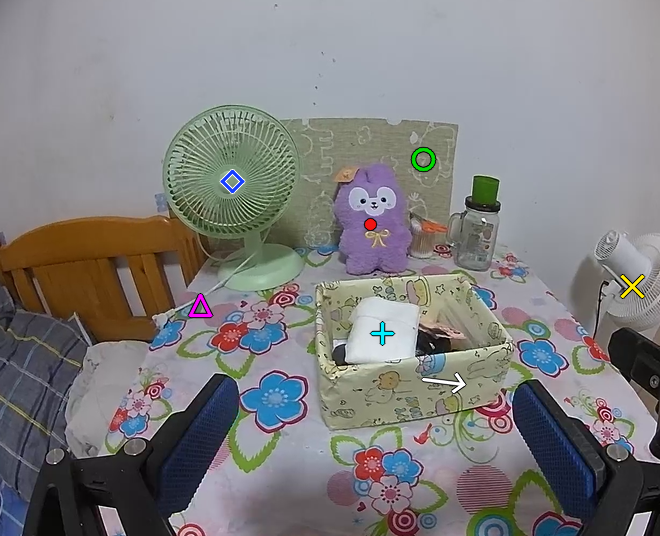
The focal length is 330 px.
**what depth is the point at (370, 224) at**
0.603 m.

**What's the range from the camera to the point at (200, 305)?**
0.554 m.

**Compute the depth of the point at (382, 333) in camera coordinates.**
0.332 m.

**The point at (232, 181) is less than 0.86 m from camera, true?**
Yes.

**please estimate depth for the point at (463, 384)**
0.300 m.

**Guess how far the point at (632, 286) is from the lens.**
0.572 m.

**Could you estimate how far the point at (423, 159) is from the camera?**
0.660 m.

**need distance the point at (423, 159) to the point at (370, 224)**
0.206 m.

